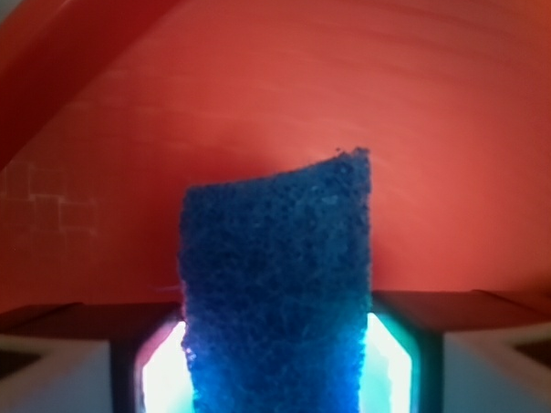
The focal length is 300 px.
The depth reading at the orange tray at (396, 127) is 105mm.
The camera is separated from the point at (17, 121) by 86mm.
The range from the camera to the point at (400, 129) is 106mm.
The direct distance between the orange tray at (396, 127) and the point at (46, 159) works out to 119mm.
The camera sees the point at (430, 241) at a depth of 111mm.
